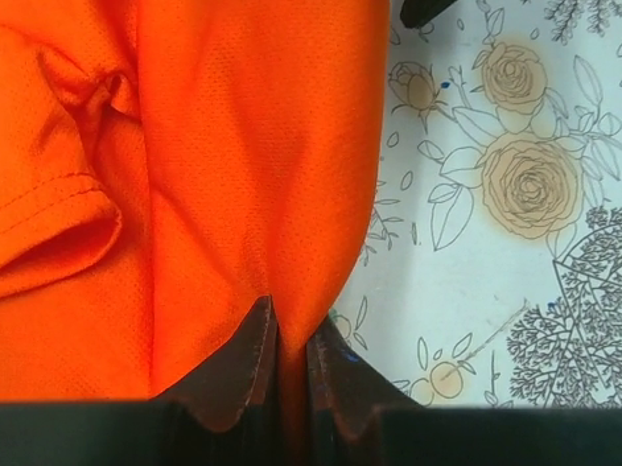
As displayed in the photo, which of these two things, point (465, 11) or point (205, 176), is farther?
point (465, 11)

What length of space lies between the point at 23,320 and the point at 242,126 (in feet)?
0.29

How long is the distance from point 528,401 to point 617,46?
0.14 m

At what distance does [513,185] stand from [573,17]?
0.07 metres

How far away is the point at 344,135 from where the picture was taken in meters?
0.12

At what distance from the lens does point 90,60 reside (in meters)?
0.15

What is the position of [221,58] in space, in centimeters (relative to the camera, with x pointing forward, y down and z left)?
(14.0, -4.7, 2.4)

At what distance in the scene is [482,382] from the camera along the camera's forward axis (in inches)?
7.12

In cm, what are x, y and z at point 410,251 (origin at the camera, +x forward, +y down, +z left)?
(18.3, 0.7, -3.5)

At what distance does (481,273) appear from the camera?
0.609ft

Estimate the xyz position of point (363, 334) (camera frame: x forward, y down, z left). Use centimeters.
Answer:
(17.7, 3.5, -1.8)

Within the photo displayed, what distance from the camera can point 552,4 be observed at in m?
0.20

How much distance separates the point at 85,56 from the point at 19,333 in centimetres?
8.5

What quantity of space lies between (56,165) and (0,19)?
0.05 m

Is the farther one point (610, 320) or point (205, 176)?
point (610, 320)

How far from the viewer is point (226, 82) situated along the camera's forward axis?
139mm

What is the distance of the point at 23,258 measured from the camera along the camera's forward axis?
147 mm

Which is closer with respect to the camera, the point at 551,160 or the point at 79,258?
the point at 79,258

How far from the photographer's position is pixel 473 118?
0.633 ft

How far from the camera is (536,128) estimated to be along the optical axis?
196mm

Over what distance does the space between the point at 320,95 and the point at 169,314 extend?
0.246 ft
